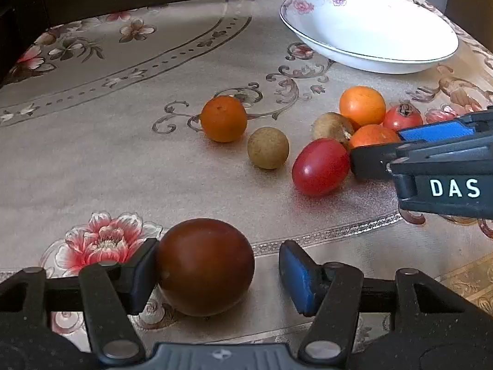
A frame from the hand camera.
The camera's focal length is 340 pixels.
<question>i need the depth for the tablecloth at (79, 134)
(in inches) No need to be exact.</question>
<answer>roughly 10 inches</answer>
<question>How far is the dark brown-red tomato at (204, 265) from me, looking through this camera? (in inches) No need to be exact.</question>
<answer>roughly 5 inches</answer>
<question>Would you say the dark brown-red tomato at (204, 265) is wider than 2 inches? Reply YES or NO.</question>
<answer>NO</answer>
